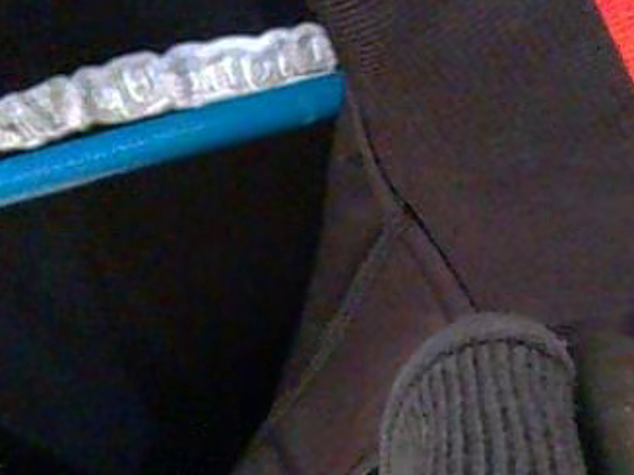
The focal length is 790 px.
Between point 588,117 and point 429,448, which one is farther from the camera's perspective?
point 588,117

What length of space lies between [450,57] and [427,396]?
0.053m

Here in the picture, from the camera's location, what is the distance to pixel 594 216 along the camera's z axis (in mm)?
117

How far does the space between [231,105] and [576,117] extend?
0.065m

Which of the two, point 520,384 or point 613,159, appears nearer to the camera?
point 520,384

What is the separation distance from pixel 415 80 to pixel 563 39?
0.022 m

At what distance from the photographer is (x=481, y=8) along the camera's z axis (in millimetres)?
100

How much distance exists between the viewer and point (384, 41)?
0.107 m

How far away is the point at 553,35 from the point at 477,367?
0.050 meters

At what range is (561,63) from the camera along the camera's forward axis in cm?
10.1

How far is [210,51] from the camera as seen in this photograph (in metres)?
0.146

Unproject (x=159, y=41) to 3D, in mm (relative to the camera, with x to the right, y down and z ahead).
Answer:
(-29, -37, 158)

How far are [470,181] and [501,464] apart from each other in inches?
2.68

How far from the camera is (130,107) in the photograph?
5.84 inches

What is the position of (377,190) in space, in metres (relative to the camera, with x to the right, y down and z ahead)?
(0.011, -0.008, 0.143)

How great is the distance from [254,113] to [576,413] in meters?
0.091

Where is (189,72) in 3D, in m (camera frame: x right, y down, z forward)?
(-0.022, -0.029, 0.147)

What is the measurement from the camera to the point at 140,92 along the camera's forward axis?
0.148m

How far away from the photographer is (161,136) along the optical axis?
0.485 feet

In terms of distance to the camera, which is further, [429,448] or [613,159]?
[613,159]

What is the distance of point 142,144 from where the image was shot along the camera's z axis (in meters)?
0.148
